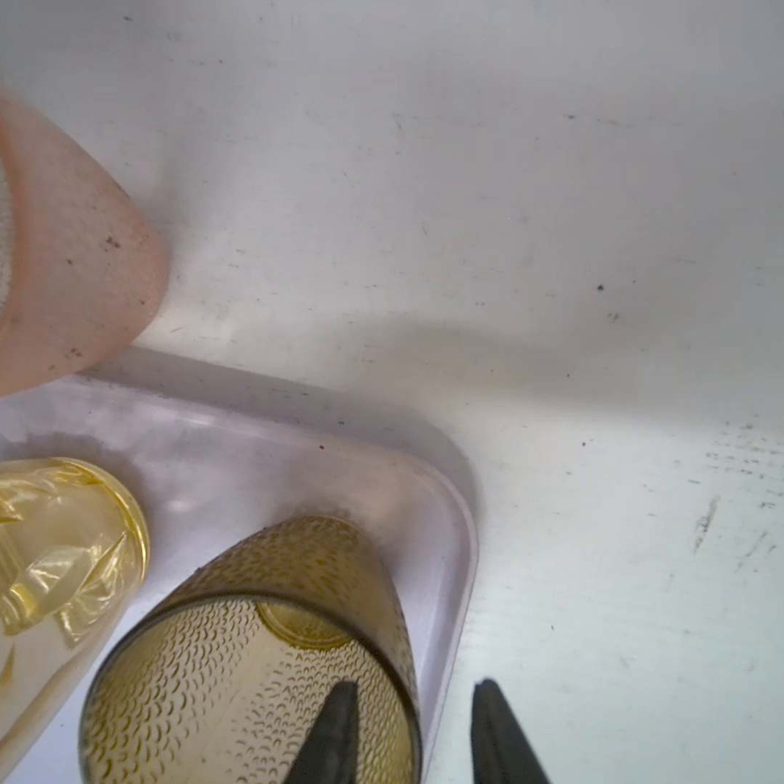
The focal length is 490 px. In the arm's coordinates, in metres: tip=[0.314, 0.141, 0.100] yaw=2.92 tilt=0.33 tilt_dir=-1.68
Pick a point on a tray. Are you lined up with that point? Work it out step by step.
Tray: pixel (223, 471)
Spot straight below the gripper: (411, 696)
Offset right in the image ~ -0.069 m
Offset up in the image ~ 0.025 m
Image right, in the arm's axes = (cos(yaw), sin(yaw)) = (cos(2.92), sin(2.92)) = (-0.976, 0.220)
Image up, in the arm's axes = (-sin(yaw), cos(yaw)) = (-0.220, -0.976)
Move = offset right * image right + offset up * image up = -0.069 * (-0.976, 0.220) + 0.025 * (-0.220, -0.976) = (0.062, -0.040) m
Goal = tip + move = (0.314, 0.141) + (0.062, -0.040) = (0.376, 0.101) m
Distance to move = sqrt(0.062**2 + (-0.040)**2) = 0.074 m
Lined up (within 0.02 m)? 0.074 >= 0.02, so no
